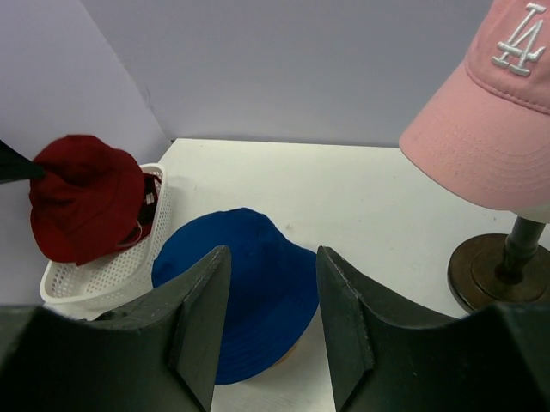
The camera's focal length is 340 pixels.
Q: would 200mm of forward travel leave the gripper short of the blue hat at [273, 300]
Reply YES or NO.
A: NO
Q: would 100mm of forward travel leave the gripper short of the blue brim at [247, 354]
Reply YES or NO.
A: NO
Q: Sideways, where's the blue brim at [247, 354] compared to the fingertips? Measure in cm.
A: left by 3cm
